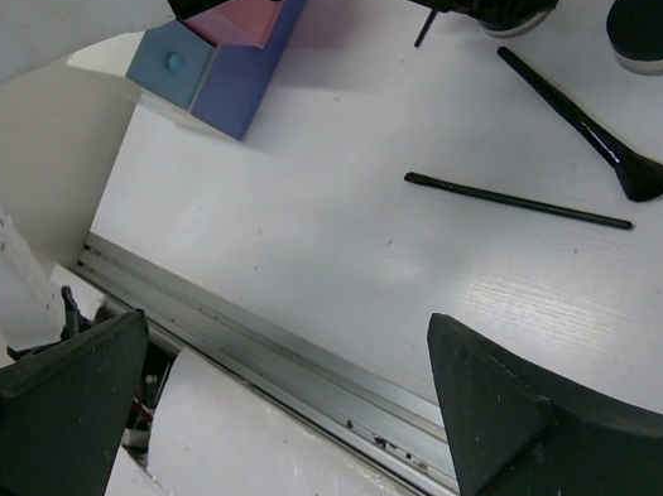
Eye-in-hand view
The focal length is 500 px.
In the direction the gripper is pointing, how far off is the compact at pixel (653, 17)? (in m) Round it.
0.24 m.
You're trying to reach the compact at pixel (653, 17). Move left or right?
Right.
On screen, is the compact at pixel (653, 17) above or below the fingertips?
Above.
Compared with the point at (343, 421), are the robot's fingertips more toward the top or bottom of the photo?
Top.
